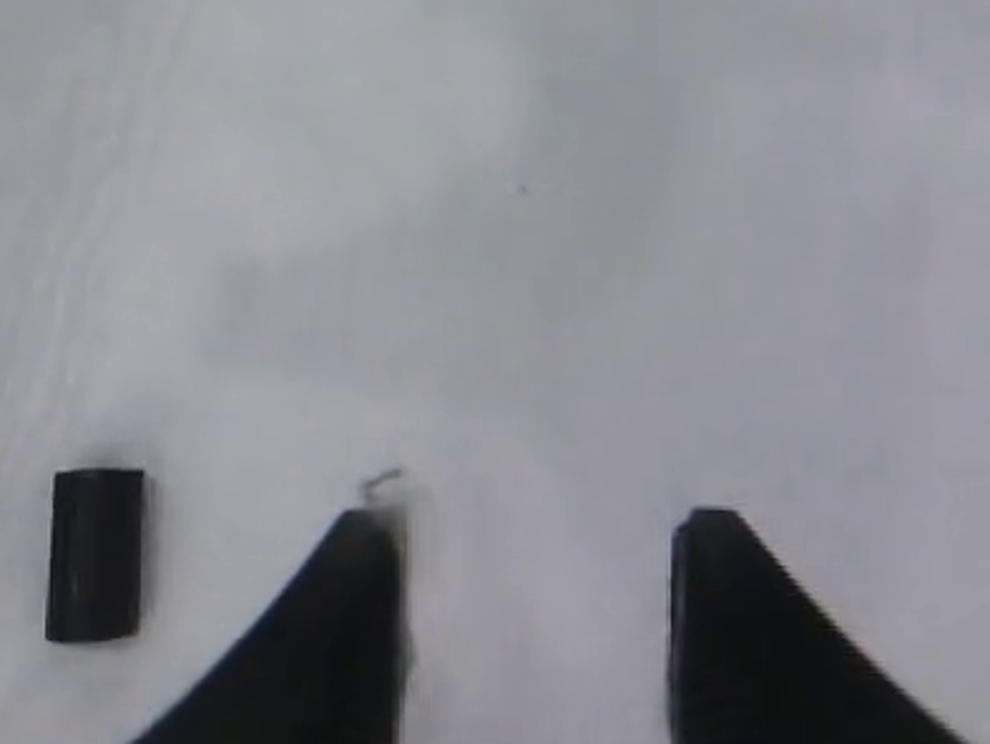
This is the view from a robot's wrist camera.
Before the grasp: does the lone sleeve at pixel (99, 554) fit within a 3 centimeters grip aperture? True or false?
true

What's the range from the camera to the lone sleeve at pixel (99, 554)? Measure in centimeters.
Maybe 24.9 centimeters.

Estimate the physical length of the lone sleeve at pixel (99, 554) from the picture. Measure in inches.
Probably 1.3 inches.

